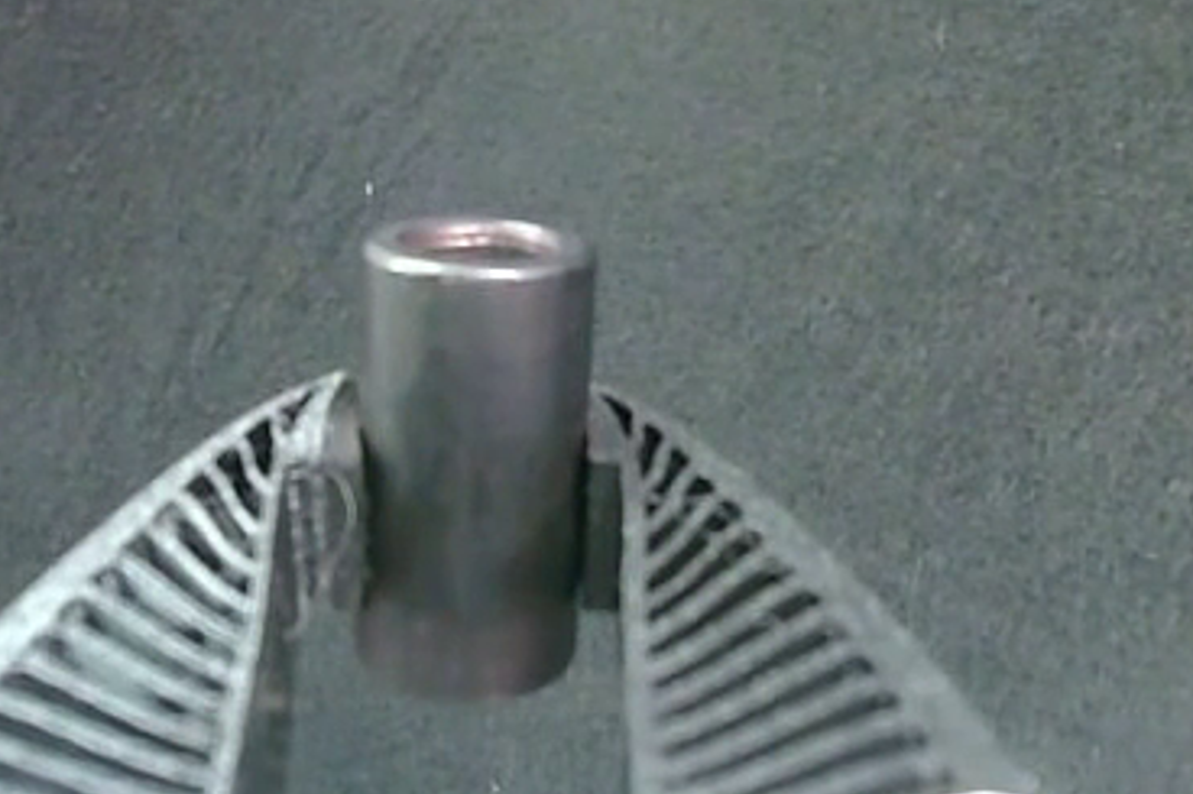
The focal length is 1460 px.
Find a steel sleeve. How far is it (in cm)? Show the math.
Pixel: (478, 341)
Edges: (445, 699), (493, 219)
Span in pixels = sqrt((493 - 445)**2 + (699 - 219)**2) = 482 px
Physical span ~ 4.0 cm
Depth = focal length * physical span / span in pixels = 1460 * 4.0 / 482 = 12.1 cm
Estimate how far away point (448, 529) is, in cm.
11.8
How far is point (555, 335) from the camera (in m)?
0.117
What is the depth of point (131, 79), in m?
0.286
